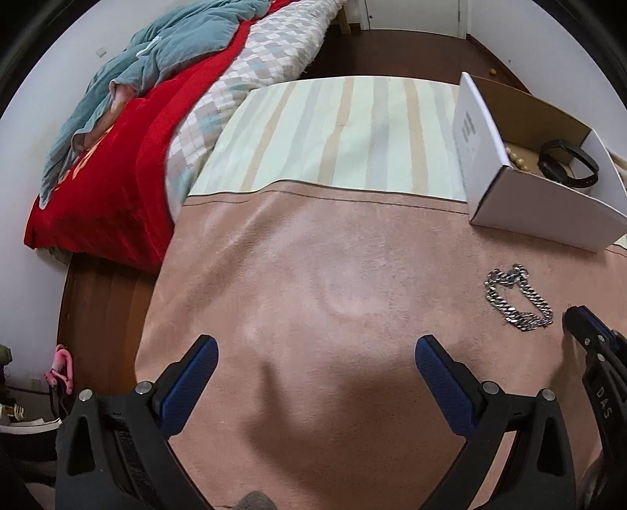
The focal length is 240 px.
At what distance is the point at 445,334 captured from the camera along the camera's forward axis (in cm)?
14.0

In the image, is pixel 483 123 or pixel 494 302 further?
pixel 494 302

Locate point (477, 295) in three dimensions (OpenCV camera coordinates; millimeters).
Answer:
(115, 21, 142)

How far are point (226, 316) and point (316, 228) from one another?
0.10m

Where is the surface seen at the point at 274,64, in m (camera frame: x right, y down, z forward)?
(-0.074, -0.366, 0.318)

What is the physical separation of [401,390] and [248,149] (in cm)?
26.6

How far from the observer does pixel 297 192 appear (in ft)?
0.64

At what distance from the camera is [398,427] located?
0.415ft

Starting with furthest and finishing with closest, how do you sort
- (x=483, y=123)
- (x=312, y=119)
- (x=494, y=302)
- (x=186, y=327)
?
(x=312, y=119) → (x=186, y=327) → (x=494, y=302) → (x=483, y=123)

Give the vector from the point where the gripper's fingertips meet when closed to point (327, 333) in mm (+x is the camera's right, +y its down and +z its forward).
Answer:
(9, 10, 27)

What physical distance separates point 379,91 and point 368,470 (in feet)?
1.23

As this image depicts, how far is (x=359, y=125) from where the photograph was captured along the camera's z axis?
0.697 feet

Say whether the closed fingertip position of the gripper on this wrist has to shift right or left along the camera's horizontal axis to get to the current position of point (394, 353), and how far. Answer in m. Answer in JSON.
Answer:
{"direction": "right", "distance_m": 0.052}

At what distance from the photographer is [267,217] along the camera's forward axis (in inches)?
7.62

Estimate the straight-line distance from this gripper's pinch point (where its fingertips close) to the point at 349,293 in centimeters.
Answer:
4.4

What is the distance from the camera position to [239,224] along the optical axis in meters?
0.20

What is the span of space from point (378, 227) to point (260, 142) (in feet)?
0.54

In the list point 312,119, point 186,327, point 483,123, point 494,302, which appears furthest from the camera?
point 312,119

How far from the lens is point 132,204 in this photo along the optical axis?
25.7 cm

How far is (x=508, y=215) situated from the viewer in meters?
0.13

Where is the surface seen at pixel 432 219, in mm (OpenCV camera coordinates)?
(91, -37, 167)

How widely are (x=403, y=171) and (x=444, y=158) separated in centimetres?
4.7

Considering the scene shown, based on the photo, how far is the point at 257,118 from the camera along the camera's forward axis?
25.5 centimetres

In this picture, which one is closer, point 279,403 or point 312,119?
point 279,403

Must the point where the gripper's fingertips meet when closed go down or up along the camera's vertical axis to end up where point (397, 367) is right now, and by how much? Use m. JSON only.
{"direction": "down", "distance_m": 0.031}

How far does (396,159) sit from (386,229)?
0.07 metres
